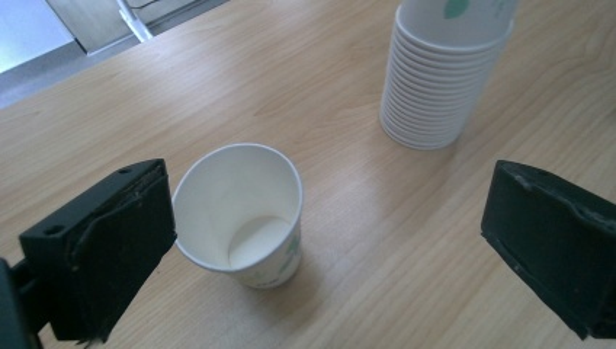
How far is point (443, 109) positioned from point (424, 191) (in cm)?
6.3

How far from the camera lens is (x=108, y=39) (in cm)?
154.1

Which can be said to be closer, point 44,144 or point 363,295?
point 363,295

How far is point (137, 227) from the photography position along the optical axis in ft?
0.243

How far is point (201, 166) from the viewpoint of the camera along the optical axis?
7.19 inches

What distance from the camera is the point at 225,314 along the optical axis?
0.210m

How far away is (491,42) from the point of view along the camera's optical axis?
0.617 feet

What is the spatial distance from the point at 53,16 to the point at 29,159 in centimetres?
152.5

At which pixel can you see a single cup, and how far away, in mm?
[243, 214], 239 mm

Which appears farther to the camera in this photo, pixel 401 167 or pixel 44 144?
pixel 44 144

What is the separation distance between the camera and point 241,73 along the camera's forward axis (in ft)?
1.137

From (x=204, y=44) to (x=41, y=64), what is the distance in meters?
1.498

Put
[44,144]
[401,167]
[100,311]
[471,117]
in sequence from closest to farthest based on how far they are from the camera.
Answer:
[100,311] < [401,167] < [471,117] < [44,144]

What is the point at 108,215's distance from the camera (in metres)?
0.065

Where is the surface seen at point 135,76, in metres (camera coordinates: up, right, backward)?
(0.113, -0.198, -0.361)

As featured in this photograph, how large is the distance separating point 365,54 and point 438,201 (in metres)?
0.188

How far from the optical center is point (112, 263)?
0.216ft

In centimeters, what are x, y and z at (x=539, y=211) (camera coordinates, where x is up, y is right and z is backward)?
(-0.9, 5.3, -7.2)
